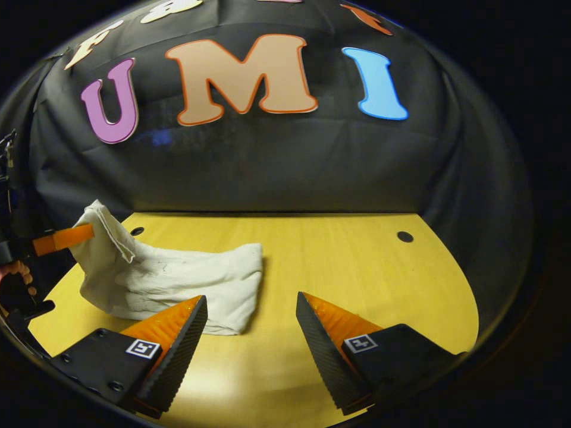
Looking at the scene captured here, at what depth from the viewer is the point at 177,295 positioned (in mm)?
273

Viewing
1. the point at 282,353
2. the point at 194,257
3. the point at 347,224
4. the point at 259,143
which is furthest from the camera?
the point at 347,224

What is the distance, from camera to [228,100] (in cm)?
38.1

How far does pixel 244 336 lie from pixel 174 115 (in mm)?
595

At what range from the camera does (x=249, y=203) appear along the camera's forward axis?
56.8 centimetres

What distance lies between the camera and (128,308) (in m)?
0.23

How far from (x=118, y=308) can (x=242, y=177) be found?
487mm

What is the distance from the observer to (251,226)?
553mm

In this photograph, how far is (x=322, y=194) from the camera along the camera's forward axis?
0.55m

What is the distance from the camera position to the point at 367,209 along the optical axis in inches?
22.81

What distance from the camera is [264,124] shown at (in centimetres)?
43.5

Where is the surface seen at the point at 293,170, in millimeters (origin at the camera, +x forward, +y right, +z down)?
(507, 25, -134)

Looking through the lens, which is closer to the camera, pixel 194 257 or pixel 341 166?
pixel 194 257

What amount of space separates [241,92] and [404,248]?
0.62 m

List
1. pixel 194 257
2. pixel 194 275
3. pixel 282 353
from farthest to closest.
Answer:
pixel 194 257
pixel 194 275
pixel 282 353

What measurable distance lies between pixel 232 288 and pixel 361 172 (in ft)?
1.53

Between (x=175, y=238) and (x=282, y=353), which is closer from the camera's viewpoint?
(x=282, y=353)

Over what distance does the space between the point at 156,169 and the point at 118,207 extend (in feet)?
0.87

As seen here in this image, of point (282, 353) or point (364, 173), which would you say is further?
point (364, 173)

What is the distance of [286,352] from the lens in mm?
223

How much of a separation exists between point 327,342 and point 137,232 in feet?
2.24

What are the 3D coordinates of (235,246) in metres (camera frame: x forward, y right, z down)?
(0.471, -0.127, 0.097)

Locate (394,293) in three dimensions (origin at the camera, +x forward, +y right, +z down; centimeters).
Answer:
(31.9, 23.7, 18.1)
